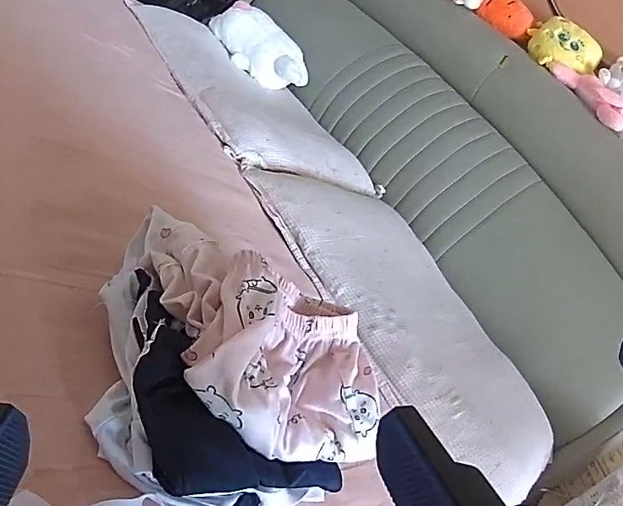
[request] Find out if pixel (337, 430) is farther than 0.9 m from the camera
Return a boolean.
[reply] false
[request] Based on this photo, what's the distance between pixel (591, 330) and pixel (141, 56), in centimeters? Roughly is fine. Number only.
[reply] 101
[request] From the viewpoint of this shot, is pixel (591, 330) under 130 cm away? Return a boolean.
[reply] true
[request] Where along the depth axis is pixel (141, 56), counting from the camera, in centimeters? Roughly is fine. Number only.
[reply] 89
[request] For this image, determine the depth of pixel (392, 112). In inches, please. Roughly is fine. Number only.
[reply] 46
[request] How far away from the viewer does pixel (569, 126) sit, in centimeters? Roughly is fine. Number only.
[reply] 100
